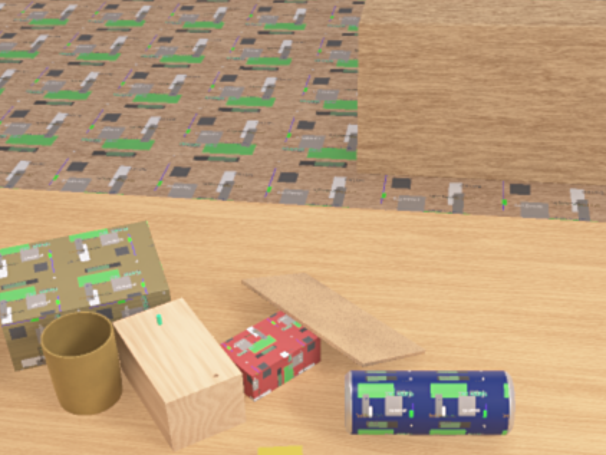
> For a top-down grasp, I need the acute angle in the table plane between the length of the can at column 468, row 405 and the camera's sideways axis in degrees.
1 deg.
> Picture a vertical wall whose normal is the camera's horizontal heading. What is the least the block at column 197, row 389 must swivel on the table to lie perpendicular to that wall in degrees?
29 deg.
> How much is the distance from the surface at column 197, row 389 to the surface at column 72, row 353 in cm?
15 centimetres.
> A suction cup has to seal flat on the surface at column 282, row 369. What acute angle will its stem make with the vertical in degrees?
89 deg.
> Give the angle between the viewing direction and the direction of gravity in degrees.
57 deg.
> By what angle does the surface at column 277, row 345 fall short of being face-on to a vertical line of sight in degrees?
0 deg.
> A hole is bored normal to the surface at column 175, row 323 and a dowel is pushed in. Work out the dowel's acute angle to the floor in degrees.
90 deg.
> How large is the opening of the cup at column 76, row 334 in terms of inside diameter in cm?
6 centimetres.
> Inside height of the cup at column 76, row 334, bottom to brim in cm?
7 centimetres.
